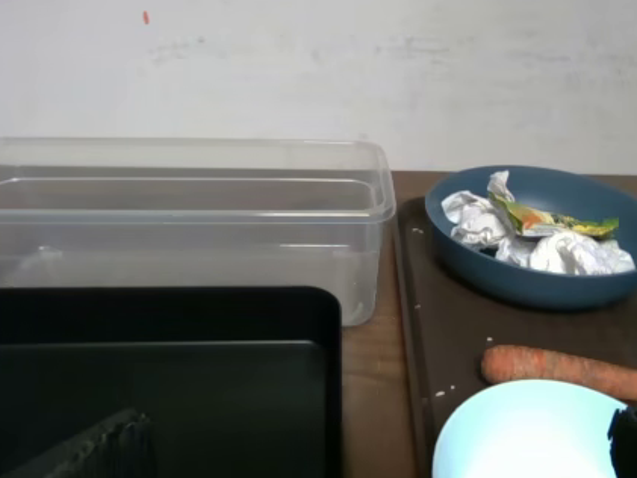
**For the fingertips, which is closer: the dark brown serving tray at <634, 333> or the carrot at <513, 362>?**
Considering the dark brown serving tray at <634, 333> and the carrot at <513, 362>, the one nearest the gripper tips turns out to be the carrot.

